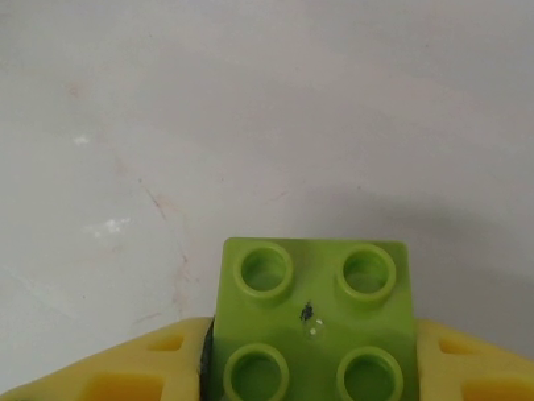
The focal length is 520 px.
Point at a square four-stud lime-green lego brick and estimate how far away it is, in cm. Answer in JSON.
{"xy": [313, 364], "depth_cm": 7.6}
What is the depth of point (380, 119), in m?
0.133
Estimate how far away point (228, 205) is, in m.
0.129
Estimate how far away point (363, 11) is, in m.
0.146
